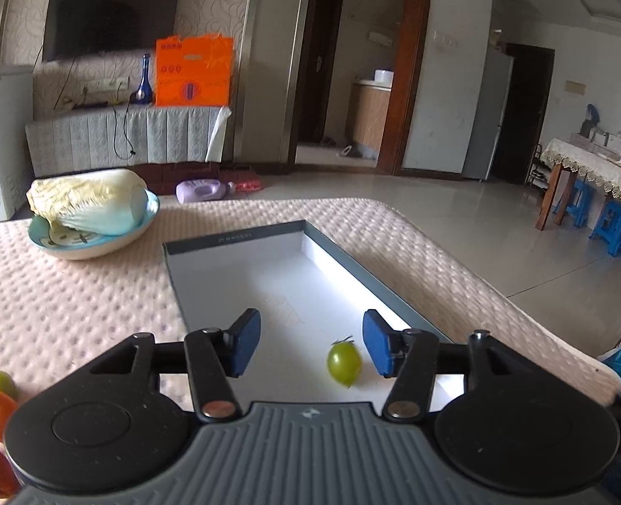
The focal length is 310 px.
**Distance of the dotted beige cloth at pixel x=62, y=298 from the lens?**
Around 250 mm.

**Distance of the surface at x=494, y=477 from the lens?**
Around 38 mm.

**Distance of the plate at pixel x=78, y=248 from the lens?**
Around 288 mm.

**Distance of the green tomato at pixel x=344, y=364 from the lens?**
Around 216 mm.

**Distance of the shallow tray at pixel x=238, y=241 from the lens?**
Around 340 mm.

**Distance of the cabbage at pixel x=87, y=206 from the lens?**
Around 313 mm.

